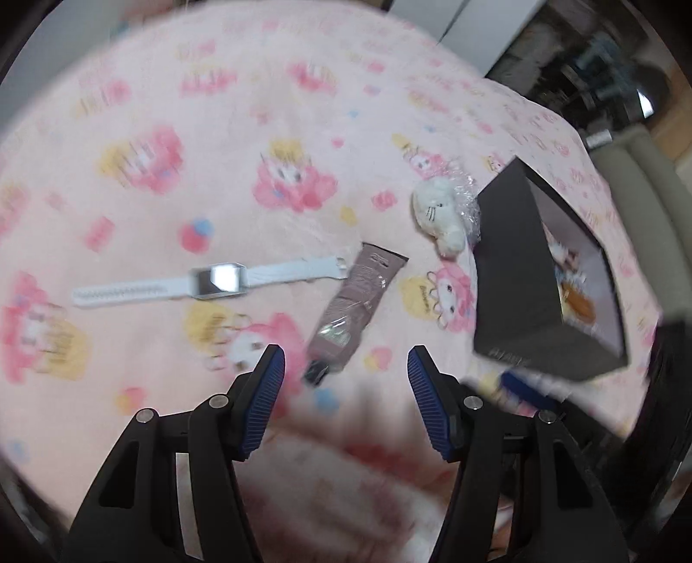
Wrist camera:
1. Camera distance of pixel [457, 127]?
42.3 centimetres
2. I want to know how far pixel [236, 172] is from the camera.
22.9 centimetres
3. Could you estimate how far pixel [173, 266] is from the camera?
18.3 centimetres
